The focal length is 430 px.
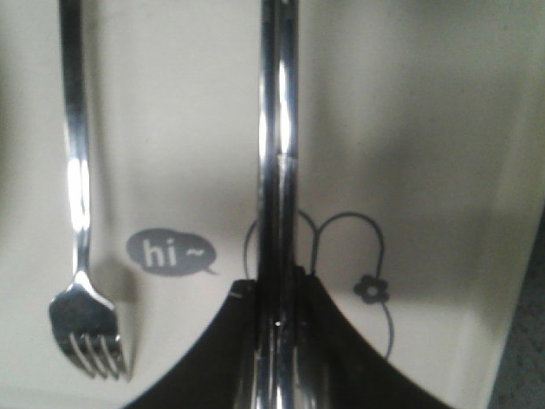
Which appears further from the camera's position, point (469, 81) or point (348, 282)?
point (348, 282)

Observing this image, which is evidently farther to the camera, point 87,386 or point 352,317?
point 87,386

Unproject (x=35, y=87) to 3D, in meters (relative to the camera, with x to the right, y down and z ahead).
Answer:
(-0.076, -0.038, 0.137)

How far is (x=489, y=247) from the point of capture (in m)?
0.142

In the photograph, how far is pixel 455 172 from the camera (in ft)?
0.443

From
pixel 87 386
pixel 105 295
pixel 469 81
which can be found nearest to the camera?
pixel 469 81

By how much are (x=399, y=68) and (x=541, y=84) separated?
0.131ft

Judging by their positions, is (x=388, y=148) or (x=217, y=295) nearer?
(x=388, y=148)

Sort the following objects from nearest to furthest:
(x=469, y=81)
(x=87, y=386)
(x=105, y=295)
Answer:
(x=469, y=81) → (x=105, y=295) → (x=87, y=386)

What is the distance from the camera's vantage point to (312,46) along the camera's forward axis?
0.127 m

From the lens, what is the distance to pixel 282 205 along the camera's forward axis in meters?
0.118

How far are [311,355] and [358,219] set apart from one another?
0.063 m

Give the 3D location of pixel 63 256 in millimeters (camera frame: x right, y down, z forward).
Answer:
(-75, 19, 155)

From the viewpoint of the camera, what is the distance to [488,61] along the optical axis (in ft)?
0.408

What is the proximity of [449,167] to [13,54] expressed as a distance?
0.466 ft

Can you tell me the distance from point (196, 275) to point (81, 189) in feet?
0.162

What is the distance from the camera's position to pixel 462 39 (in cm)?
12.3

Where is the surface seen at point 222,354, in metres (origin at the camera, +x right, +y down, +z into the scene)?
(-0.009, 0.027, 0.078)

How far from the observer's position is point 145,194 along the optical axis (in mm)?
146

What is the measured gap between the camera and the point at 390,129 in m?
0.133

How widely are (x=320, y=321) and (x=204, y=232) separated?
0.069 meters

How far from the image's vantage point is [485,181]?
13.5cm

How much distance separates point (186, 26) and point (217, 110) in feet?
0.086
